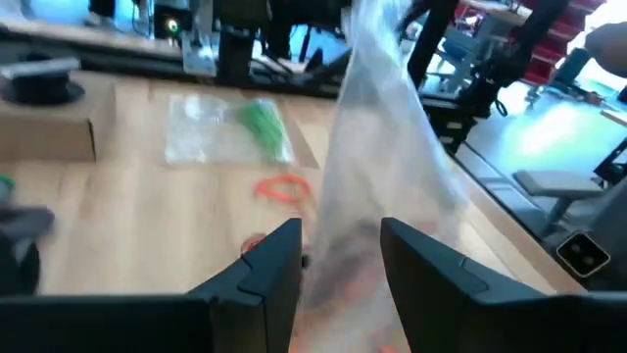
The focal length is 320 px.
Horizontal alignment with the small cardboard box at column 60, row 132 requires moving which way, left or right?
Left

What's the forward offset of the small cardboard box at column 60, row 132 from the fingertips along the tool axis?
~199 millimeters

